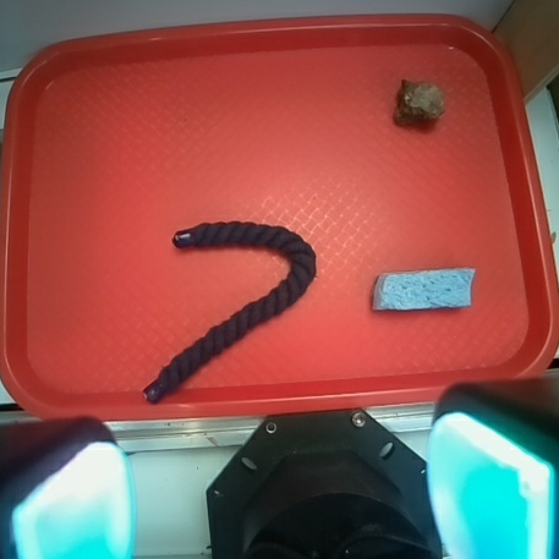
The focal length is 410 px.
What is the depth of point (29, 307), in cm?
29.6
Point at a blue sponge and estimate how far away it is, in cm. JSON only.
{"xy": [425, 291], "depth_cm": 28.4}
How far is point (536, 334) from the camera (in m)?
0.291
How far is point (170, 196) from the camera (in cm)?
30.6
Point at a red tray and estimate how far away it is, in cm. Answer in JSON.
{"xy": [268, 91], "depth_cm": 31.6}
